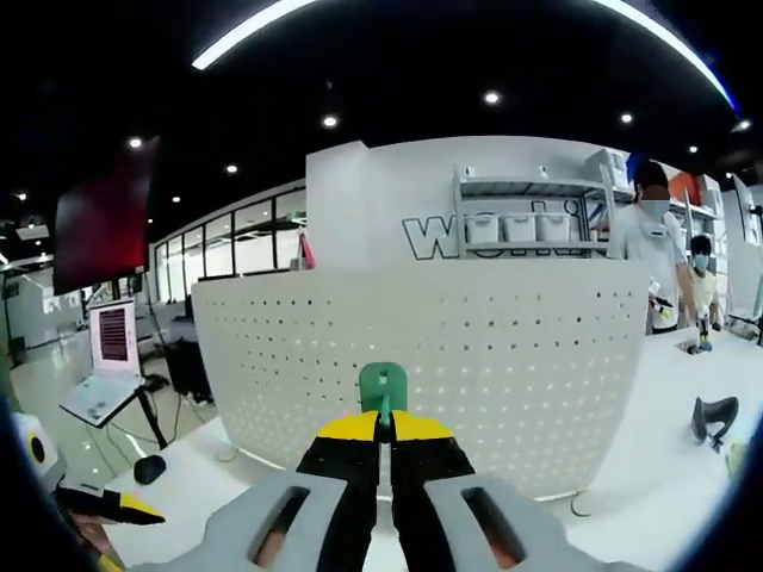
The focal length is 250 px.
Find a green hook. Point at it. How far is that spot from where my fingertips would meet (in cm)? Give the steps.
Where the fingertips would meet: at (406, 397), depth ≈ 12.8 cm
Green hook: at (383, 387), depth ≈ 12.6 cm
Ahead = object depth - fingertip depth = 12.6 - 12.8 = -0.2 cm
Right of the fingertips ≈ -1.2 cm
Down from the fingertips ≈ -0.7 cm
Distance = √(ahead² + right² + down²) = √((-0.2)² + (-1.2)² + (-0.7)²) = 1.4 cm
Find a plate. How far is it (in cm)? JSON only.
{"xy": [477, 346], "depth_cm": 24.7}
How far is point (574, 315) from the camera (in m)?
0.21
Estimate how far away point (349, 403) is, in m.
0.30
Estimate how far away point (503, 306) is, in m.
0.23
